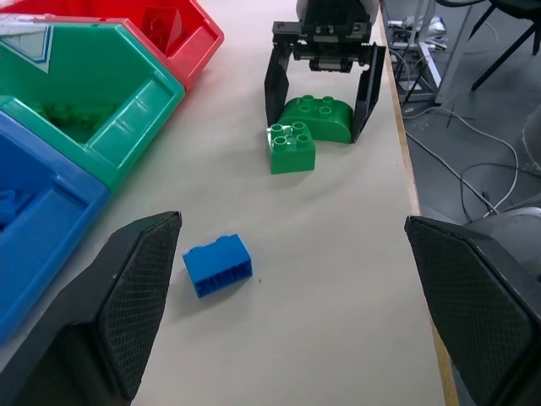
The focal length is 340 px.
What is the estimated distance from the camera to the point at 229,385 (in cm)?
14.7

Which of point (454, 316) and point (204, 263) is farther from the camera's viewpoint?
point (204, 263)

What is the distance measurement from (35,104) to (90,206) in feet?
0.551

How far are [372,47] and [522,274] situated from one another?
0.241 meters

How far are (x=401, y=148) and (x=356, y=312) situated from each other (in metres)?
0.147

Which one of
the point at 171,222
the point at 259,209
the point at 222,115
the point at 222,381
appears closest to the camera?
the point at 171,222

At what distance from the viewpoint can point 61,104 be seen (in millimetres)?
291

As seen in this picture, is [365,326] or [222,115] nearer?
[365,326]

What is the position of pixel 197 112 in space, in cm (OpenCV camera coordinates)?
(-6.7, -8.5, 30.7)

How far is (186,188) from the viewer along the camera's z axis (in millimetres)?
238

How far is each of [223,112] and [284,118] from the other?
0.068 meters

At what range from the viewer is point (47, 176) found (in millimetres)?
177

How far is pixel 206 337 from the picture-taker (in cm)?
16.3

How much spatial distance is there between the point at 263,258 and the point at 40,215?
0.381ft

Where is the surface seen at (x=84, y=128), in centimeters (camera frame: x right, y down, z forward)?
(-15.4, -6.3, 27.3)

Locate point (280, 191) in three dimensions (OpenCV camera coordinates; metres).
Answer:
(0.007, -0.009, 0.232)

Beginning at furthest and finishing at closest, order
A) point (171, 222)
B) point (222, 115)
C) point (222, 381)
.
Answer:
1. point (222, 115)
2. point (222, 381)
3. point (171, 222)

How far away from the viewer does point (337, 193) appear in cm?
22.9

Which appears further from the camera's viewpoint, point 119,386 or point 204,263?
point 204,263

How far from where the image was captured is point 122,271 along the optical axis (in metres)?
0.066

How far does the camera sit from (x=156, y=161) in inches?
10.24

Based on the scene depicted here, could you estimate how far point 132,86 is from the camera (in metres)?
0.274
